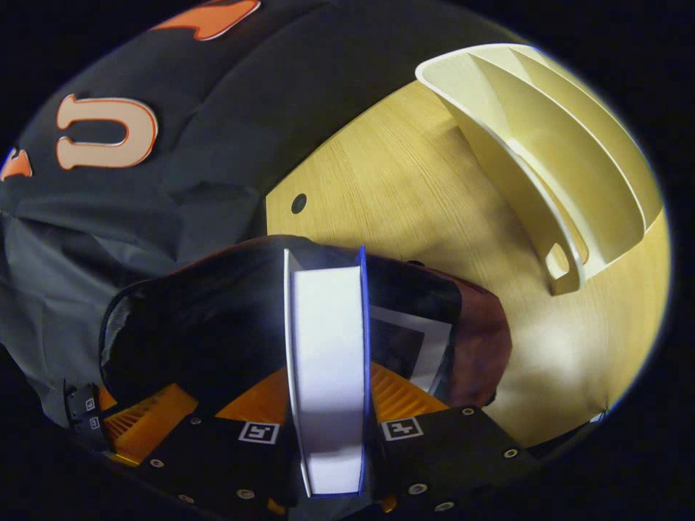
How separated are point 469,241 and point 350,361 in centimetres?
23.4

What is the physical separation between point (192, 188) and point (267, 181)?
0.209m

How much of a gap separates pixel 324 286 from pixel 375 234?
268mm

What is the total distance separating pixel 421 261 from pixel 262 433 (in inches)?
11.18

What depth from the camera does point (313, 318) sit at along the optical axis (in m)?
0.100

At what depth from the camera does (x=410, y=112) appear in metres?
0.342

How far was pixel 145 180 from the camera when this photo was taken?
0.378 m

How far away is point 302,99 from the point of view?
32.9 cm

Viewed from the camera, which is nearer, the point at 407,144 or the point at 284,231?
the point at 407,144

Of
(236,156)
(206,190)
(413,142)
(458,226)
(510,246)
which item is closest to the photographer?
(510,246)

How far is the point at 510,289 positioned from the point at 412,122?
343 mm

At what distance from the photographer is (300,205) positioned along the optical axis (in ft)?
1.660

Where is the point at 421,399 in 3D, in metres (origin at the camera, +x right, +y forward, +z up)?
(0.037, 0.088, -0.073)

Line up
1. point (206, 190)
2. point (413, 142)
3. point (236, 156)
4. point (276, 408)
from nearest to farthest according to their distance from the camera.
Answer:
point (276, 408) < point (413, 142) < point (236, 156) < point (206, 190)

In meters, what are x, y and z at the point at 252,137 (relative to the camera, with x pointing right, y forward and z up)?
(-0.185, 0.385, 0.290)

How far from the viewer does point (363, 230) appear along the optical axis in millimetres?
376

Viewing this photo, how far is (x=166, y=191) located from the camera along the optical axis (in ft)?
1.498

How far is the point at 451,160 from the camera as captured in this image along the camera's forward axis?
0.937 ft

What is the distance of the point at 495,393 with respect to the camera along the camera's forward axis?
0.178 meters

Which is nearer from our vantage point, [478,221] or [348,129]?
[478,221]

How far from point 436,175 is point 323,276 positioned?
0.927 ft

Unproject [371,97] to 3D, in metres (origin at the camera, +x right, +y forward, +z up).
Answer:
(0.064, 0.368, 0.383)
